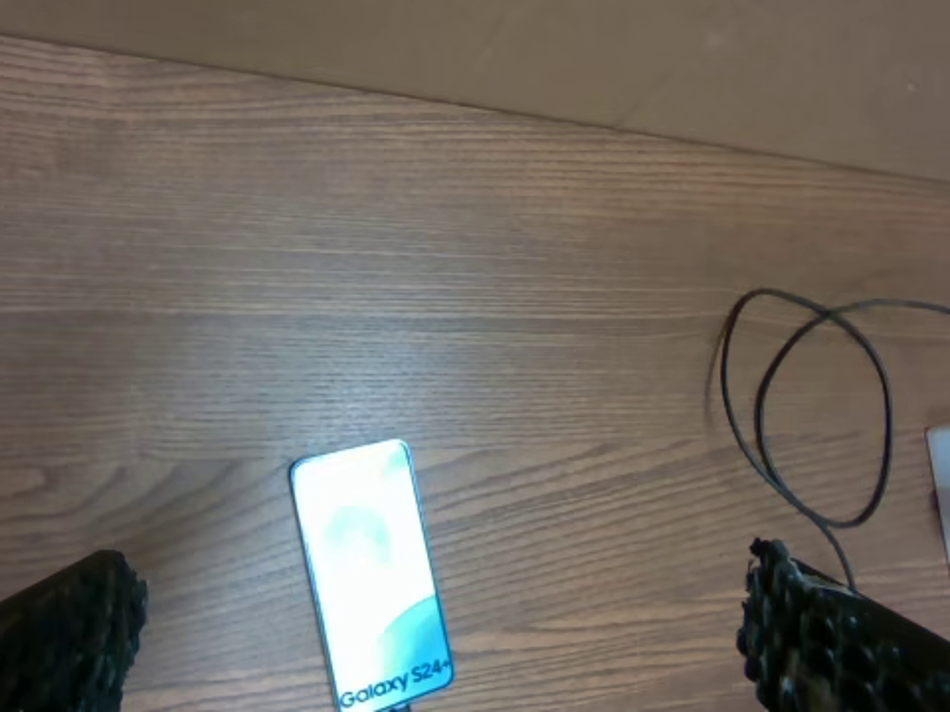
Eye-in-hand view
distance gripper fingertips→the phone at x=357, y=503 (m)?
0.315 metres
